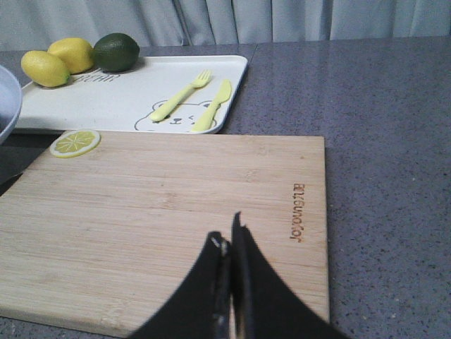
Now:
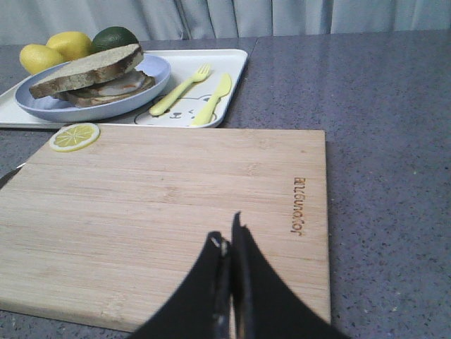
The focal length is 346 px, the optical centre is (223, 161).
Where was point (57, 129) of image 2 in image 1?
[58, 135]
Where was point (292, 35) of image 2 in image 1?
[291, 41]
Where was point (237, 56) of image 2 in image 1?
[237, 63]
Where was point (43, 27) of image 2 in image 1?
[44, 34]
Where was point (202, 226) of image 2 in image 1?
[202, 232]
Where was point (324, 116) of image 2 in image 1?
[323, 122]
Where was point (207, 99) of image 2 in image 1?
[207, 105]
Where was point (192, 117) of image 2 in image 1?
[192, 123]
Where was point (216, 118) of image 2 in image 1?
[216, 124]
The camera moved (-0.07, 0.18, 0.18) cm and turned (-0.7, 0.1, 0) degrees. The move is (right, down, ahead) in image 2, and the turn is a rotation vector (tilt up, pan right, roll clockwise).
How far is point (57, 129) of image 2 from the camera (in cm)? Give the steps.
Match in image 1: (58, 135)
Lens distortion: small
Corrected for the turn = (58, 135) rotated by (0.7, -0.1, 0) degrees = (57, 131)
Disparity in y = 131 - 129 = 2 px, too small to triangulate
Depth by eye: about 48.1 cm
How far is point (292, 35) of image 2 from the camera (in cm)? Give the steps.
Match in image 1: (291, 41)
Lens distortion: small
Corrected for the turn = (291, 41) rotated by (0.7, -0.1, 0) degrees = (291, 36)
Disparity in x = 291 - 292 = -1 px, too small to triangulate
Depth by eye: about 69.3 cm
